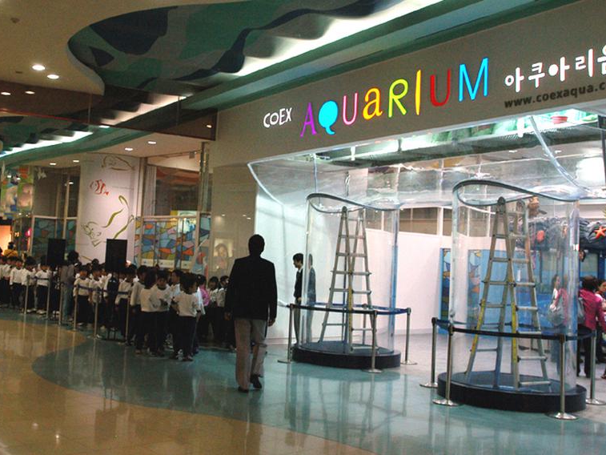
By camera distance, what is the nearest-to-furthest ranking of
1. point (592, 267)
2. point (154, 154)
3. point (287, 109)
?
point (287, 109) → point (592, 267) → point (154, 154)

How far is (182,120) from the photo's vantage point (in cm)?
1111

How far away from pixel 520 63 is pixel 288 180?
16.9 feet

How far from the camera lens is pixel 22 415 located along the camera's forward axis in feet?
18.3

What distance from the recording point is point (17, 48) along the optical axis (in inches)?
332

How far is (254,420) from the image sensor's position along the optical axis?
5.79m

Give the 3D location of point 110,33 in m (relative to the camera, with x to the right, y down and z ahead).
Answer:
(-2.37, -2.39, 8.06)

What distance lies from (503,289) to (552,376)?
1100 millimetres

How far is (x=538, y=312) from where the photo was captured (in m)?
7.31

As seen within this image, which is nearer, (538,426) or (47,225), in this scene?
(538,426)

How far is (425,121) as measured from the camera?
7.40 m

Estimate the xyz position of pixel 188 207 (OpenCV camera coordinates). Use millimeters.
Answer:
(-2942, -525, 16798)

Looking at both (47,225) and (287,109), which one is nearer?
(287,109)

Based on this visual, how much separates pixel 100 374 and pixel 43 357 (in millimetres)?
1482

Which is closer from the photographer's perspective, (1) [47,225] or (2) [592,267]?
(2) [592,267]

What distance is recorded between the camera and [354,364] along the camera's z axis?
29.8 ft

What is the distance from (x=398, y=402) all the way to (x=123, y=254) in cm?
724

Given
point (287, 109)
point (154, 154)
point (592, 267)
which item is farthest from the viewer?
point (154, 154)

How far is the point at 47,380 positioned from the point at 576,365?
620 centimetres

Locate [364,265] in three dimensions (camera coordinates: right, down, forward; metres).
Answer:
(0.95, 0.59, 10.00)

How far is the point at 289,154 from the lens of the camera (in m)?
9.69

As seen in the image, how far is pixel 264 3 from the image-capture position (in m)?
6.97

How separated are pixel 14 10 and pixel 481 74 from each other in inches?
199
